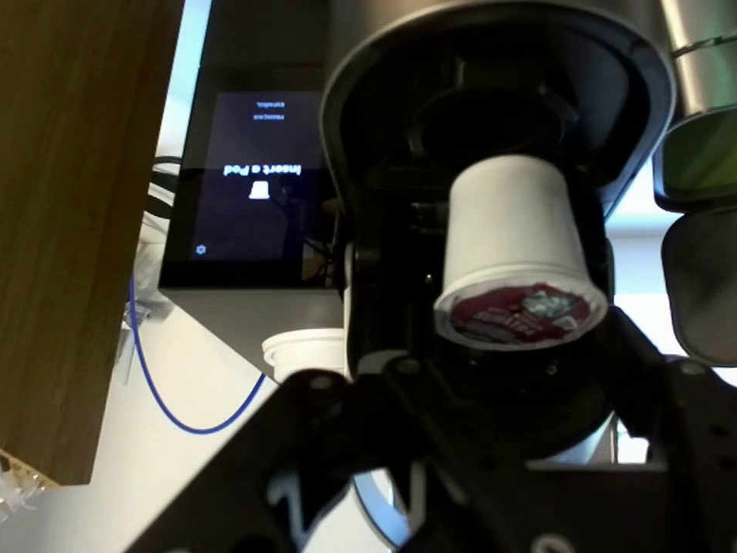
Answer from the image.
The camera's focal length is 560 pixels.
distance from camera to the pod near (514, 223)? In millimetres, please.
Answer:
155 millimetres.
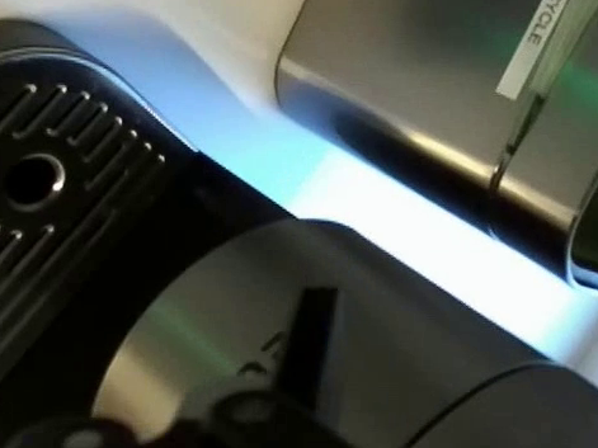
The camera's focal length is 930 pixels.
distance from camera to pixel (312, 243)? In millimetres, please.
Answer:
276 millimetres.
